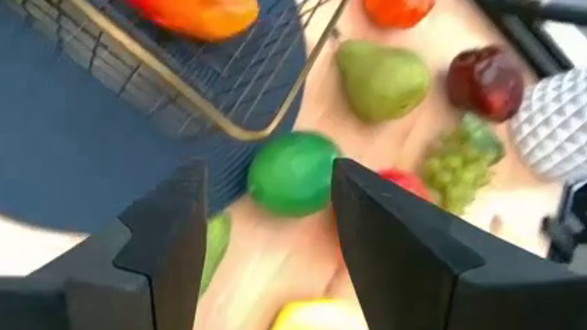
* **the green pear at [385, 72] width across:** 3 inches
